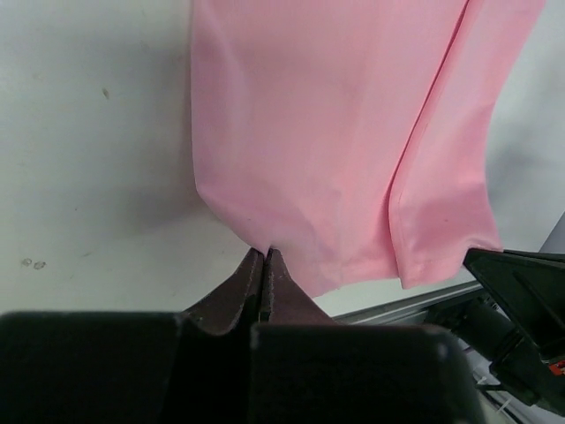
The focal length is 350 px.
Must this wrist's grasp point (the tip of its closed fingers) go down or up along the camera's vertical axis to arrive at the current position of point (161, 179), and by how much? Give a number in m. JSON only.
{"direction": "up", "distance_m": 0.035}

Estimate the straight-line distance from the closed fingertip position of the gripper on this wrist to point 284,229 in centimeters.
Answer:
5.1

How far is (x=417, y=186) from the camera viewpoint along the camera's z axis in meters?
0.27

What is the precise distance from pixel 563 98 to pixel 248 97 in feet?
1.23

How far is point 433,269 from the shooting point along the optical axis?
261mm

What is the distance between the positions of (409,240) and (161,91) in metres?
0.20

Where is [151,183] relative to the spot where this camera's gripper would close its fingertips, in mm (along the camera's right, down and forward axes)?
(-57, -33, 17)

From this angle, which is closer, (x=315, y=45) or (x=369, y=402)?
(x=369, y=402)

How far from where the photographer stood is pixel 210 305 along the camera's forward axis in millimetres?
85

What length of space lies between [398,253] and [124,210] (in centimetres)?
19.7

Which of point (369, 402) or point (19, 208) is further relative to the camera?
point (19, 208)

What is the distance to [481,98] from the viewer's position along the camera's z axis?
26.1 cm

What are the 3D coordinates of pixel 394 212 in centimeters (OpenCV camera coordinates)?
(8.7, -0.1, 26.7)

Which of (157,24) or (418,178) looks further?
(418,178)

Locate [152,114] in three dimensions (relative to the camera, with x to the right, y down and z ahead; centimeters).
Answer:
(-5.7, -4.4, 15.2)

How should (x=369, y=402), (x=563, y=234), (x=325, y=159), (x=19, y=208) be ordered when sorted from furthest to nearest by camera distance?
(x=563, y=234) → (x=325, y=159) → (x=19, y=208) → (x=369, y=402)

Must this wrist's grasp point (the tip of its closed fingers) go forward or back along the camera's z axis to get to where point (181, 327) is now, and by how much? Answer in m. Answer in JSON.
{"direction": "back", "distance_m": 0.111}

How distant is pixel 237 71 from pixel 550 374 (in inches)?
18.26

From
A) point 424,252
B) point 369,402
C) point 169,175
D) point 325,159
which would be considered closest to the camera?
point 369,402

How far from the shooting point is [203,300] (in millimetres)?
89

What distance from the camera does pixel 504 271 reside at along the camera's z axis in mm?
251

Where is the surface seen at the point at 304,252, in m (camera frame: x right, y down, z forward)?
(0.014, 0.023, 0.206)

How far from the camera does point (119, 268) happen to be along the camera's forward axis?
0.588ft

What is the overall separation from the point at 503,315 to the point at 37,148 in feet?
1.76

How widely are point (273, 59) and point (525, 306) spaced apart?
0.24 meters

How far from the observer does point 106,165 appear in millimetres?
152

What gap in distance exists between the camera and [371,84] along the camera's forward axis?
20.6cm
